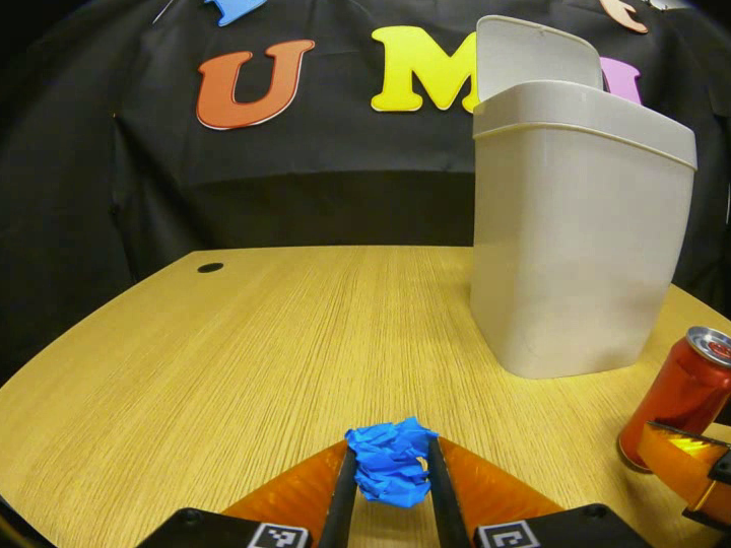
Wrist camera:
Query: What's the distance to the bin at (575, 233) from the camera position? Round it.
Result: 19 centimetres
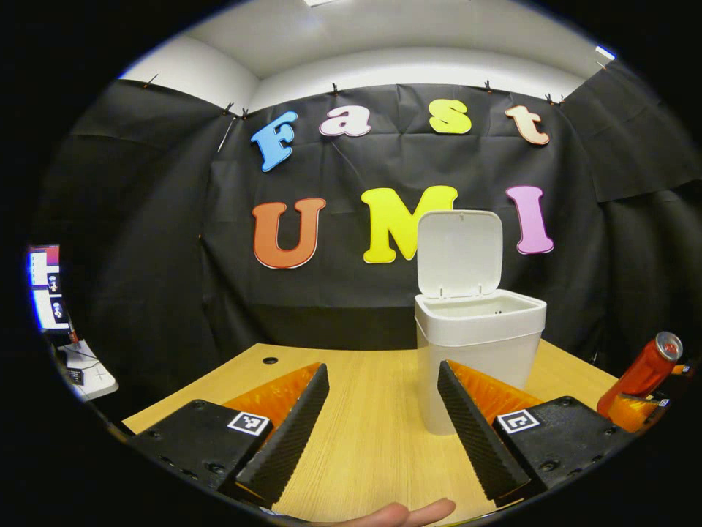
Query: What's the distance to the spot at (387, 198) from the camera position? Round it.
Result: 77 centimetres
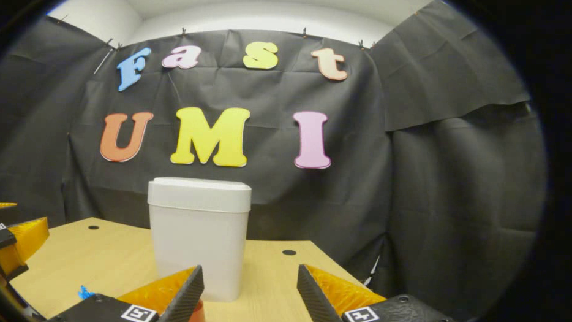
Query: What's the distance to the white bin at (199, 235) from the camera position? Round it.
Result: 30 centimetres
